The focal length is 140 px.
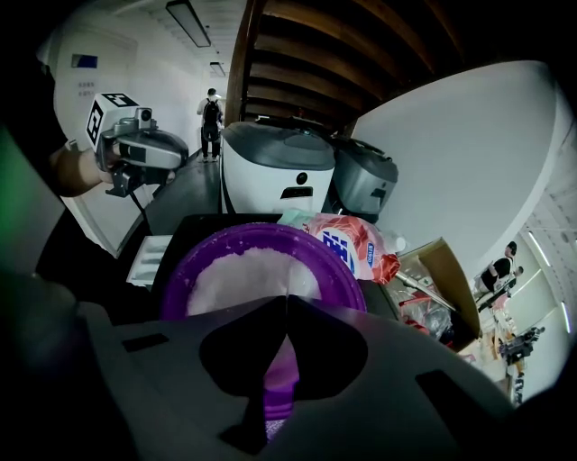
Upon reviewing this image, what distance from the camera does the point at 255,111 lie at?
1.242 meters

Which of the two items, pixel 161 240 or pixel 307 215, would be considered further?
pixel 161 240

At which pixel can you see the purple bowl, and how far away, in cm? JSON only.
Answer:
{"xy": [177, 279], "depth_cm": 10.9}

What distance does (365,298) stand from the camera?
0.285m

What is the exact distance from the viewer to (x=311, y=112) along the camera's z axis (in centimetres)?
126.1

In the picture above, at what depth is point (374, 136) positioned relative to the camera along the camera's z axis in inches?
42.70

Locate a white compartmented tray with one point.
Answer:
(147, 255)

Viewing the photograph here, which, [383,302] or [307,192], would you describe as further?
[307,192]

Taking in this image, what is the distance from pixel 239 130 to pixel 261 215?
1.261 ft

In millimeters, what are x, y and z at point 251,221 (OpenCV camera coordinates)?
(-105, -26, 393)

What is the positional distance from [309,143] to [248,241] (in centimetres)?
47.7

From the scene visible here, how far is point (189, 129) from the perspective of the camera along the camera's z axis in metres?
2.084

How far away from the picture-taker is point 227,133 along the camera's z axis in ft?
1.659

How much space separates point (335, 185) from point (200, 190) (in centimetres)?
198.0

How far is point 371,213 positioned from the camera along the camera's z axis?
988 millimetres

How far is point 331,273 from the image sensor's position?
14.5 cm

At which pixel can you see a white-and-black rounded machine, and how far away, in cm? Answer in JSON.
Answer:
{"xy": [275, 176], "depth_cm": 48.2}

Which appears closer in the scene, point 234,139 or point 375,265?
point 375,265

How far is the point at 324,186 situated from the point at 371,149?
653 millimetres

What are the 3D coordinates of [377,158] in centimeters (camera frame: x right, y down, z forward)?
(58.7, -45.9, 72.4)

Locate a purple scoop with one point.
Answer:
(276, 383)
